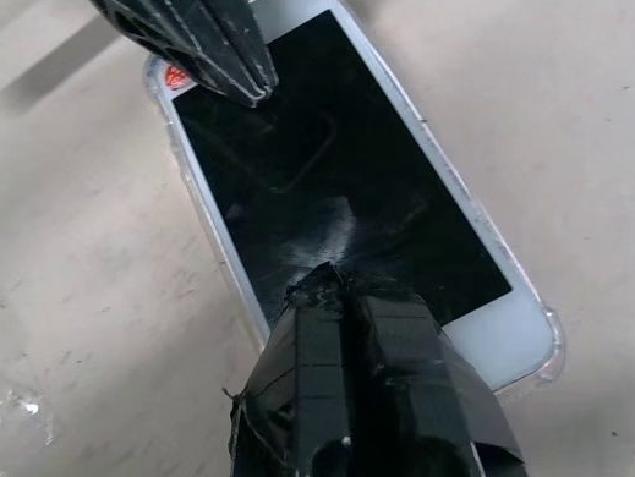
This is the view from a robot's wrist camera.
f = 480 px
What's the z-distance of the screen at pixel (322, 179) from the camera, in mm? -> 116
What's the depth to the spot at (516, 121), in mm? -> 118
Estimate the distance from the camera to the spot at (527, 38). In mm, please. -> 127
